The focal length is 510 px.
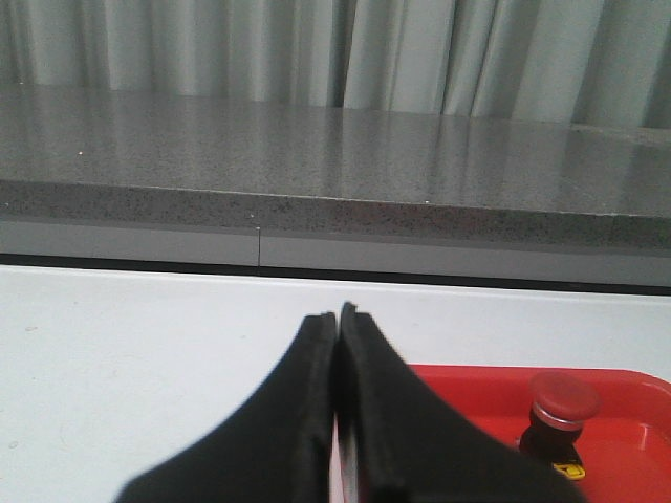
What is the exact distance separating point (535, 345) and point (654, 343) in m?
0.124

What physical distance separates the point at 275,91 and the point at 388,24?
0.274m

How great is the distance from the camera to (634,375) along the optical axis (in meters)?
0.400

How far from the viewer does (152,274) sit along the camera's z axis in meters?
0.564

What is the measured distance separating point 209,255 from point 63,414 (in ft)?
0.782

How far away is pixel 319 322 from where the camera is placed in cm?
11.7

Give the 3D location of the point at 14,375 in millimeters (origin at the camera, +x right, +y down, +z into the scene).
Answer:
(-248, 113, 398)

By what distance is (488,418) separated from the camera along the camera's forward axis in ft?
1.268

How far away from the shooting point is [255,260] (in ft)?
1.904

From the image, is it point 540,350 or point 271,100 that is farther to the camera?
point 271,100

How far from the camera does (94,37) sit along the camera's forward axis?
3.535 ft

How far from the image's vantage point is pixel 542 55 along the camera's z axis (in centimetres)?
113.7

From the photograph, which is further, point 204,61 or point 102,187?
point 204,61

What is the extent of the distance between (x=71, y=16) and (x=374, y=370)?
1.206m

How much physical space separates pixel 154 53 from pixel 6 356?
0.832 metres

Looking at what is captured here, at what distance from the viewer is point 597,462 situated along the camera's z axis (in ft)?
1.183

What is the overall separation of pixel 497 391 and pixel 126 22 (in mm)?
1011

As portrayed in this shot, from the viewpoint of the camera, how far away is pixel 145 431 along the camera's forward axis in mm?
356

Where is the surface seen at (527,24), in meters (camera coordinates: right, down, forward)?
(0.416, -0.443, 1.127)

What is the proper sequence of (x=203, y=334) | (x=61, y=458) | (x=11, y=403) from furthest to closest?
(x=203, y=334), (x=11, y=403), (x=61, y=458)

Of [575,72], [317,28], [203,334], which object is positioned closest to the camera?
[203,334]

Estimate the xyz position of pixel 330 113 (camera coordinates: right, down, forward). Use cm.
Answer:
(-1.2, -23.4, 105.0)

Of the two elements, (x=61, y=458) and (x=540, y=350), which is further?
(x=540, y=350)
